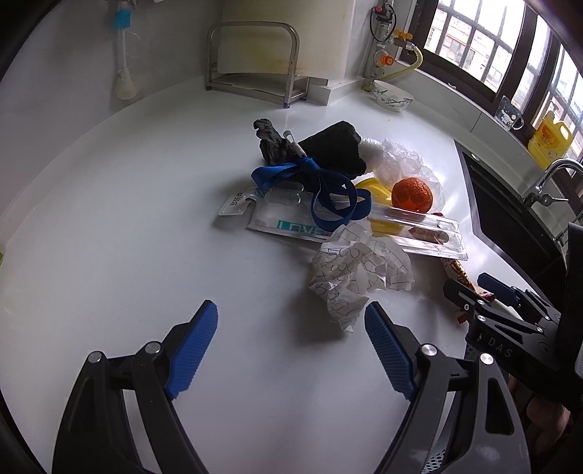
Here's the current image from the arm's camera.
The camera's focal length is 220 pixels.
> I want to know how far the blue ribbon is from the camera. A rough figure will do. Tell me briefly.
Roughly 0.19 m.
> So how far away from us is the point at column 362, row 198 in this picture? A rough figure will do. Tell me briefly.
0.18 m.
> From this vantage point, how far off is the dark rag near column 328, row 150? A rough figure will do. Tell me briefly.
The depth is 0.20 m.
> Now find how far the point at column 130, row 240 is from the point at column 394, row 402. A rough figure will do. Tell me briefly.
0.26 m or so.
> Find which of the metal rack and the point at column 411, row 362 lies farther from the camera. Tell me briefly.
The farther one is the metal rack.
